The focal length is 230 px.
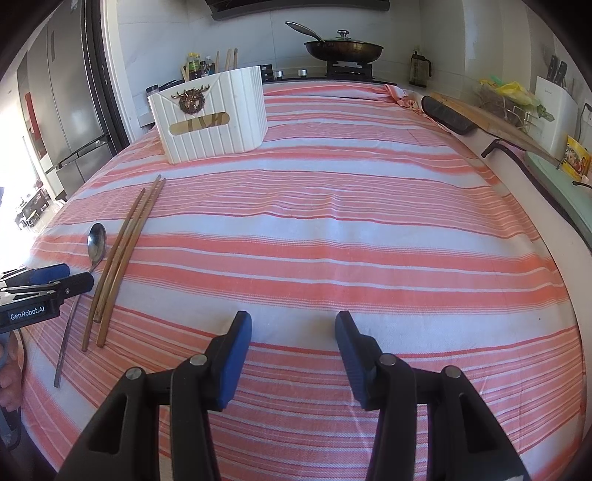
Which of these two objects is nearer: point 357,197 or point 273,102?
point 357,197

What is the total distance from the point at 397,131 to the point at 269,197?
282 mm

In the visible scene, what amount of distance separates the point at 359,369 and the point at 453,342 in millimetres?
79

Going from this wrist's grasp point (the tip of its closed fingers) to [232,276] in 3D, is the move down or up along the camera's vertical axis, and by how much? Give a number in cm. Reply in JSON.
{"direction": "up", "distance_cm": 2.2}

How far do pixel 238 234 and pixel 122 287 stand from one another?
11.1 cm

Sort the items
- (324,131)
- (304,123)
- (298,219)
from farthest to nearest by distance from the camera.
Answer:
1. (304,123)
2. (324,131)
3. (298,219)

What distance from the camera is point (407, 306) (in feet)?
0.409

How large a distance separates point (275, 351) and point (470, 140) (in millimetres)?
425

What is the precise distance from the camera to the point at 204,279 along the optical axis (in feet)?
0.493

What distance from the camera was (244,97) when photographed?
0.236 metres

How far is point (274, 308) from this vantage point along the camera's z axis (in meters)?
0.133

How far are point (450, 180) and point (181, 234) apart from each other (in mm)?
298

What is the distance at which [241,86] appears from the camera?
0.223m

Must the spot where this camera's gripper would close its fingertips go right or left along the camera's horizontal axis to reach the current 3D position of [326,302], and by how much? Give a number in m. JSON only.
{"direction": "right", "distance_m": 0.019}

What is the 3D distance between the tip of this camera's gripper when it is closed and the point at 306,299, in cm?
1.4

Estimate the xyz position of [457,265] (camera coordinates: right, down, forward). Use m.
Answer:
(0.125, 0.007, 0.139)

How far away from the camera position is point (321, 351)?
0.113 m

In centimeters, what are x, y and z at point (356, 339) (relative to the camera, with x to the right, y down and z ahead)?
(2.7, 3.5, 8.9)

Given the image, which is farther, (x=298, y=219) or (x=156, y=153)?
(x=156, y=153)

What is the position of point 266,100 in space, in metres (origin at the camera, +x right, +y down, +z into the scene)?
(-0.072, -0.445, 0.536)

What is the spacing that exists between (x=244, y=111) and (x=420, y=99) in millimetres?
519

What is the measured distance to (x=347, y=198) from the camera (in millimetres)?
199

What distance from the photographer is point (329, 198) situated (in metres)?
0.202

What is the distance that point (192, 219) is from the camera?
0.197m

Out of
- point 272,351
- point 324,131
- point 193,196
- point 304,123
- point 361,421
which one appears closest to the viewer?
point 361,421

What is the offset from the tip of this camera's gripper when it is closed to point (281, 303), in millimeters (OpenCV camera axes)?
(-7, -8, 5)

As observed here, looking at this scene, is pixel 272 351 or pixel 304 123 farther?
pixel 304 123
